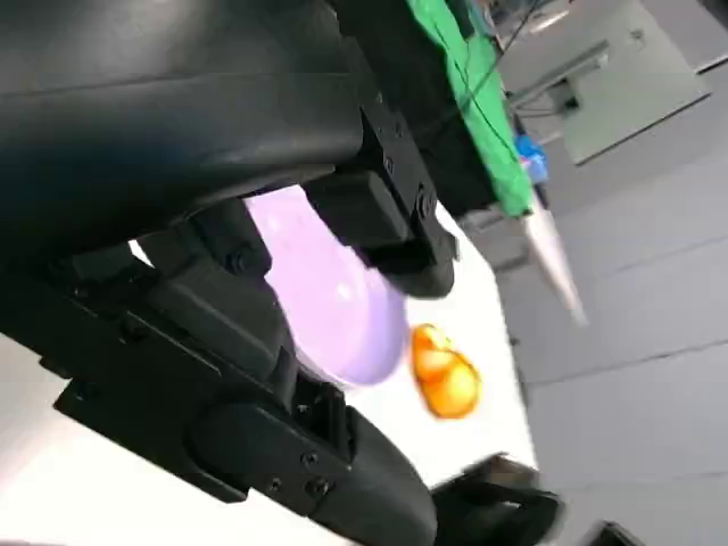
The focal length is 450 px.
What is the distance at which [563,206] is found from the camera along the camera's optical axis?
2.080 metres

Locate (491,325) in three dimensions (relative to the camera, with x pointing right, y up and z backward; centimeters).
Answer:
(21.1, -8.9, -77.7)

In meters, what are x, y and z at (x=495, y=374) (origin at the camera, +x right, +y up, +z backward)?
(0.190, -0.153, -0.680)

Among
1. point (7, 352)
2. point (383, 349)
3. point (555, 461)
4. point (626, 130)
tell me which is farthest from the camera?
point (555, 461)

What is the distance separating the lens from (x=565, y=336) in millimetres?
1814

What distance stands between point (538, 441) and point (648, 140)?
1385mm

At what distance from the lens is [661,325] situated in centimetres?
159.5

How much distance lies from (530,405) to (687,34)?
6.363 feet

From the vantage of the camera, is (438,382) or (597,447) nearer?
(438,382)

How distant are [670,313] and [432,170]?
1180 millimetres

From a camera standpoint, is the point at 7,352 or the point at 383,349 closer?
the point at 7,352

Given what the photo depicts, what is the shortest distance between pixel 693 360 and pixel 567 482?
60.5 centimetres

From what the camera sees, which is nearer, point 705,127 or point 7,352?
point 7,352

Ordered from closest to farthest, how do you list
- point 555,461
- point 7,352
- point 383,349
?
point 7,352
point 383,349
point 555,461

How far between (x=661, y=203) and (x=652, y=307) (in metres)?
0.458

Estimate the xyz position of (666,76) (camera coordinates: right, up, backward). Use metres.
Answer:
(0.821, 0.552, -1.229)

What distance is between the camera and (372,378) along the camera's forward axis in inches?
14.08

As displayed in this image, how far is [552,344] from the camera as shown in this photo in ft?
6.025

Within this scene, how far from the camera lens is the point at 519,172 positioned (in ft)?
3.376

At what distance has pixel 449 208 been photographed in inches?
42.37

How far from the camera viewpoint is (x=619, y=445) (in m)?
1.528

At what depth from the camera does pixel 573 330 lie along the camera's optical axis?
179.8 centimetres

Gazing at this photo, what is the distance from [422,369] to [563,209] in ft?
6.118
